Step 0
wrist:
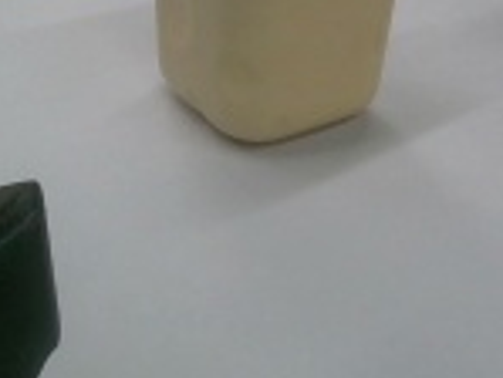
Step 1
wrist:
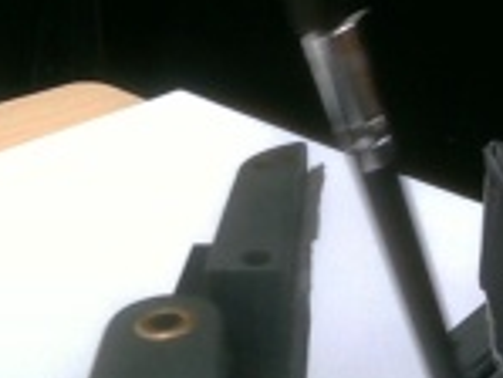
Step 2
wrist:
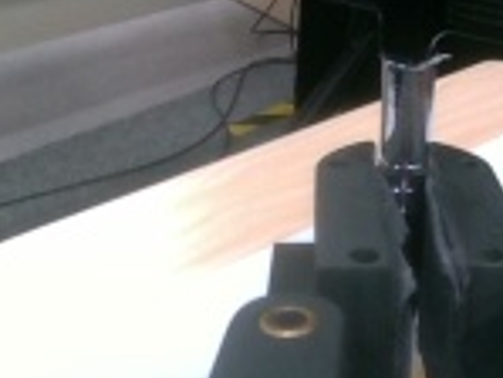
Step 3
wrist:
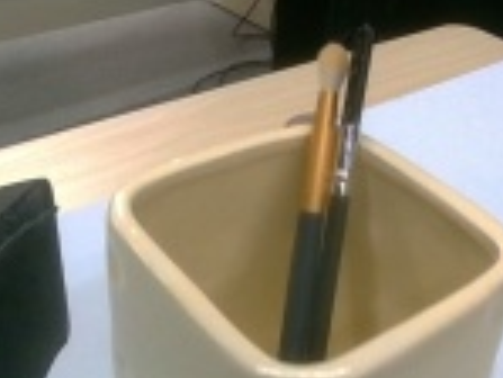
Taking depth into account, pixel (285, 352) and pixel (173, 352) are 0.052 meters apart.
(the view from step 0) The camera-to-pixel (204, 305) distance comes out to 0.238 meters.
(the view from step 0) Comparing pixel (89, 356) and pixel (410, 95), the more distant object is pixel (410, 95).
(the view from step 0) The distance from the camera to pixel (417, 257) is 0.260 meters.
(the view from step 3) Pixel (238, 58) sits 1.995 meters from the camera.
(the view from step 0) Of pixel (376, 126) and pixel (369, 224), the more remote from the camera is pixel (376, 126).
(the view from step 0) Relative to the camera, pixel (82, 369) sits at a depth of 0.216 meters.
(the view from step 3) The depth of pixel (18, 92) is 1.692 meters.
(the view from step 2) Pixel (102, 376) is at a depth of 0.310 meters.
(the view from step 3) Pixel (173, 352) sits 0.163 meters from the camera.
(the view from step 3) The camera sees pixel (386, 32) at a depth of 1.533 meters.
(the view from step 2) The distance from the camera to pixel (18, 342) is 0.351 meters.
